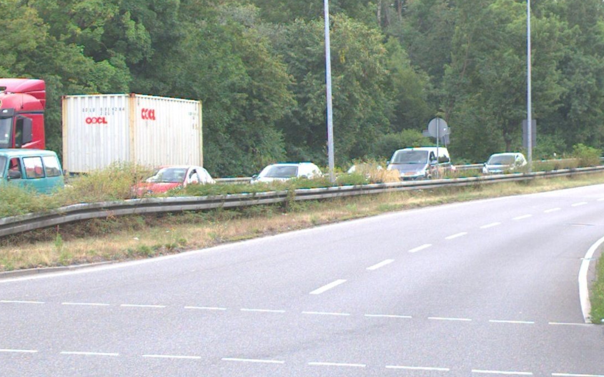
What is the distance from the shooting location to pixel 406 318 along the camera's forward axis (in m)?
21.1

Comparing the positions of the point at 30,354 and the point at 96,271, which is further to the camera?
the point at 96,271

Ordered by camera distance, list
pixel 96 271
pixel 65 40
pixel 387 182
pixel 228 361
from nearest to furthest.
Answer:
1. pixel 228 361
2. pixel 96 271
3. pixel 387 182
4. pixel 65 40

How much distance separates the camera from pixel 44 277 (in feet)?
84.9

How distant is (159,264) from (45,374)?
14.8 metres

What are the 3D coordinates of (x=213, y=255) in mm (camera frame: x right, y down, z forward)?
(-1534, 1140, 32783)

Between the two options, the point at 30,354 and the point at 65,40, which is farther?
the point at 65,40

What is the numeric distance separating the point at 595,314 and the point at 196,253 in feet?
37.1

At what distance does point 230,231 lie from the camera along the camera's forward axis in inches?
1494

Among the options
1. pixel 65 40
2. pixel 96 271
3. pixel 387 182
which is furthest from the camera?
pixel 65 40

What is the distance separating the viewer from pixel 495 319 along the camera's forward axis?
70.5 ft

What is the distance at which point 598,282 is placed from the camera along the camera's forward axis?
2885 cm

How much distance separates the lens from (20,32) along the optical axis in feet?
256

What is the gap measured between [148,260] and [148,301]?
8299 millimetres

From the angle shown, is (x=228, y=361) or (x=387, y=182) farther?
(x=387, y=182)

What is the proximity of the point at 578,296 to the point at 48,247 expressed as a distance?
1045 centimetres

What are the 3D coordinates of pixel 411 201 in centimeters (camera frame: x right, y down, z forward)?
(339, 39, 5905)

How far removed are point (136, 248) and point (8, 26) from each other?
4565cm

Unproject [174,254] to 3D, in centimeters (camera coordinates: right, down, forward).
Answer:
(-216, 112, 3234)

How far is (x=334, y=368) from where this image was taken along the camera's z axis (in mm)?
15781

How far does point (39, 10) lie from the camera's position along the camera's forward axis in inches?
3035

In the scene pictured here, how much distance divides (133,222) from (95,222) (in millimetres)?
1685

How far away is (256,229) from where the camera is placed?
39546mm
